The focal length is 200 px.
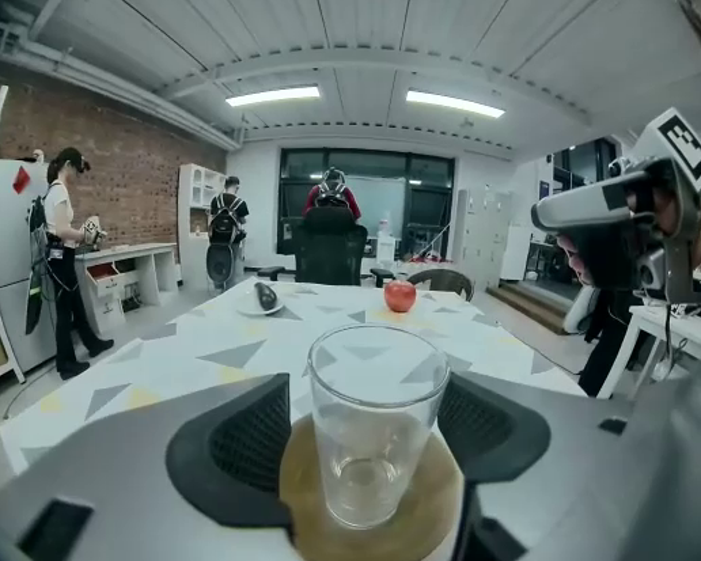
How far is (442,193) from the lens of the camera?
3.885 meters

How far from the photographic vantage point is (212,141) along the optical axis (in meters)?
2.974

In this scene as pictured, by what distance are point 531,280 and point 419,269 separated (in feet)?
8.228

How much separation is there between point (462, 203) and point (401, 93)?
214.0 cm

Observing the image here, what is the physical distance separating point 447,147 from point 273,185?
11.489 feet

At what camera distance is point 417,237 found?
13.572 feet

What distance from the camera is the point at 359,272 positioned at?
136.9 centimetres

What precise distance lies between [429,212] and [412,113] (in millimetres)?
1975

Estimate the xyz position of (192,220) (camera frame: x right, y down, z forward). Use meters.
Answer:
(-2.609, -0.961, 2.861)

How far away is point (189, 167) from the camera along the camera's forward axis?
8.115 ft

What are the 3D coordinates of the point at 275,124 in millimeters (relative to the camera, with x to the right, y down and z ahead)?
(-1488, -2977, 3252)

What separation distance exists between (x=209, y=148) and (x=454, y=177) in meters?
4.850

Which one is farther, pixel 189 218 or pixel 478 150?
pixel 478 150

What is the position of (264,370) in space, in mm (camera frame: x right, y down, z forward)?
(-120, 124, 262)

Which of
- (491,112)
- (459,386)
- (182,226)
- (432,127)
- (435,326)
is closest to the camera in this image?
(459,386)

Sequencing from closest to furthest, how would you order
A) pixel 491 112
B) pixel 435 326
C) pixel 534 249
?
pixel 435 326, pixel 491 112, pixel 534 249

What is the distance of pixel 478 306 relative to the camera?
2.745 m

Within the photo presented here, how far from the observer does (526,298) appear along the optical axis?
268.1 cm

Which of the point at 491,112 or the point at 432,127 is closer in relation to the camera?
the point at 491,112

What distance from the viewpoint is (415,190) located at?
391.8cm

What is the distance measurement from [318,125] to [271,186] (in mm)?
1511

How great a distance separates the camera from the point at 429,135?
3.264 m

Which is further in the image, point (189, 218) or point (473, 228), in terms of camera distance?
point (473, 228)
